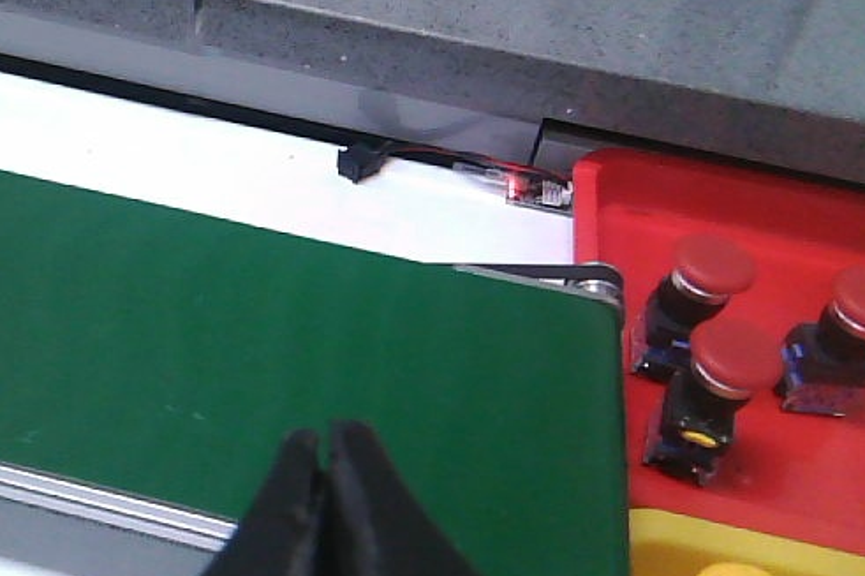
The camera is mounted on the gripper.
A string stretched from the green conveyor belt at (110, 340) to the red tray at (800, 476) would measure three hundred twenty-seven millimetres.
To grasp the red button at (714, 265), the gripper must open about thirty-five millimetres.
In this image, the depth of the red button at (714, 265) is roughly four hundred five millimetres.
